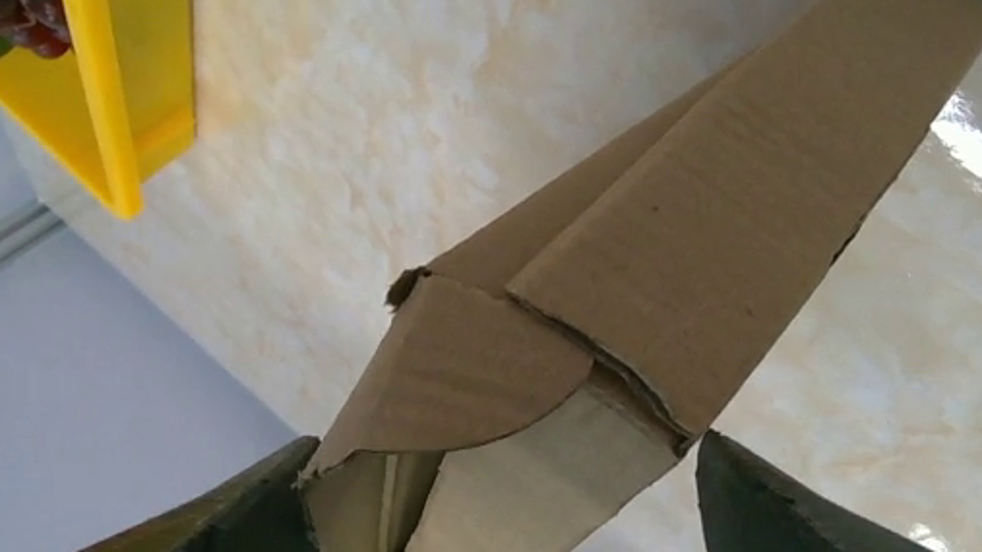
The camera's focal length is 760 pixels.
Operator: Looking down the gripper's axis, how far ahead of the tips is the yellow tray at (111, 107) in cm?
Robot: Around 21.9 cm to go.
Operator: Tell me whether the yellow tray is left or right of the end effector.
Robot: The answer is left.
Operator: how far left or right do the fingers have to go to be in line with the cardboard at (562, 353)
Answer in cm.
Robot: From here, 0.7 cm to the right.
